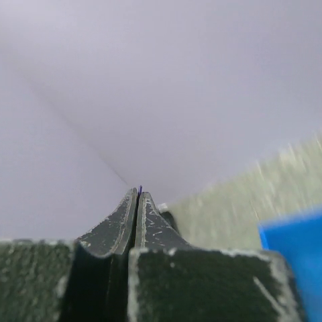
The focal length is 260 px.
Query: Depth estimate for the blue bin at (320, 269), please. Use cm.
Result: I'd say 51.9 centimetres.
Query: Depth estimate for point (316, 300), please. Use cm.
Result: I'd say 48.8 centimetres.
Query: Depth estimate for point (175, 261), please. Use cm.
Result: I'd say 3.3 centimetres.
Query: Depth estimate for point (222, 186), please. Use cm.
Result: I'd say 83.0 centimetres.
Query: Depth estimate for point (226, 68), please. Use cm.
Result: I'd say 65.0 centimetres.
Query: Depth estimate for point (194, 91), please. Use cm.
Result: I'd say 68.5 centimetres.
